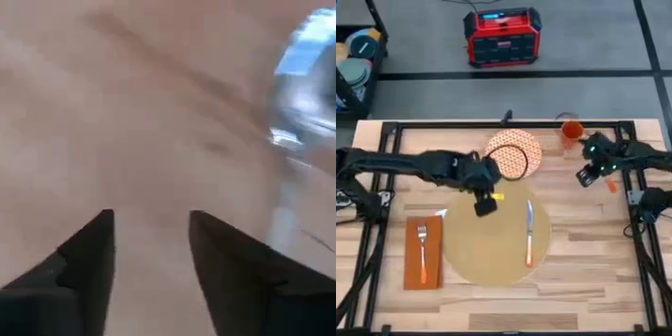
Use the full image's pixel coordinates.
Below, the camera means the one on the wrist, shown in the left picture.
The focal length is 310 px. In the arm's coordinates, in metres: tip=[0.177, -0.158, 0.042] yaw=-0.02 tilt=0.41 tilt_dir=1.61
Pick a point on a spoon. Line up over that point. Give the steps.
Spoon: pixel (319, 86)
Spot straight below the gripper: (149, 212)
Offset right in the picture ≈ 0.078 m
Offset up in the picture ≈ 0.060 m
Picture right, in the arm's axes = (cos(yaw), sin(yaw)) = (cos(-0.02), sin(-0.02)) = (1.000, -0.020)
Picture up, in the arm's axes = (-sin(yaw), cos(yaw)) = (0.020, 1.000)
Move = offset right * picture right + offset up * picture up = 0.078 * (1.000, -0.020) + 0.060 * (0.020, 1.000) = (0.079, 0.058) m
New position = tip + move = (0.177, -0.158) + (0.079, 0.058) = (0.256, -0.100) m
Distance to move = sqrt(0.079^2 + 0.058^2) = 0.098 m
Lined up before moving (within 0.02 m)? 0.098 >= 0.02, so no
